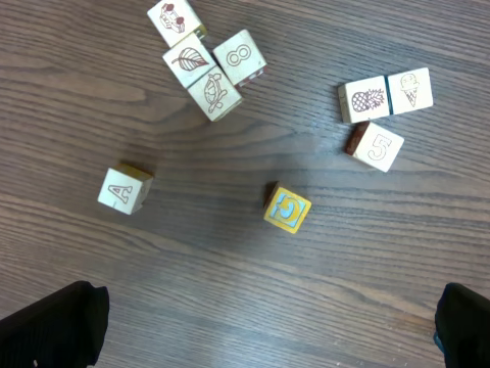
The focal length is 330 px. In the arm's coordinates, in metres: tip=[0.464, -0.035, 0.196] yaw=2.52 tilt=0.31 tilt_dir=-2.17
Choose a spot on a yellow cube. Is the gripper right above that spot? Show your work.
Yellow cube: at (289, 205)
Spot straight below the gripper: (260, 189)
Offset right in the image ≈ 0.023 m
Offset up in the image ≈ -0.008 m
Image right, in the arm's axes = (cos(yaw), sin(yaw)) = (cos(2.52), sin(2.52)) = (-0.813, 0.582)
Image up, in the arm's axes = (-sin(yaw), cos(yaw)) = (-0.582, -0.813)
Move = offset right × image right + offset up × image up = 0.023 × (-0.813, 0.582) + (-0.008) × (-0.582, -0.813) = (-0.014, 0.020) m
Goal = tip + move = (0.464, -0.035) + (-0.014, 0.020) = (0.450, -0.015) m
Distance to move = √((-0.014)² + 0.020²) = 0.024 m
Lined up (within 0.02 m)? 0.024 ≥ 0.02, so no
